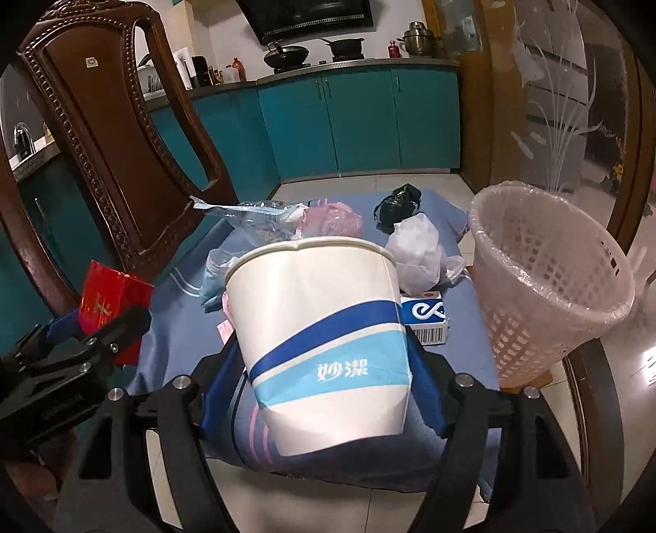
The point at (386,347) vs the point at (475,352): is the first one farther from the camera? (yes/no)
no
What is the depth value of the point at (377,410)? Answer in a sentence.
Measured from the camera, the point at (377,410) is 74 millimetres away.
Camera-to-point at (464,190) range? Answer in a sentence.
Along the camera's viewing axis, the point at (464,190) is 1300 millimetres out.
In this picture, how far from the camera is the point at (190,274)? Answer in a sentence.
From the lens, the point at (190,274) is about 358 millimetres away.
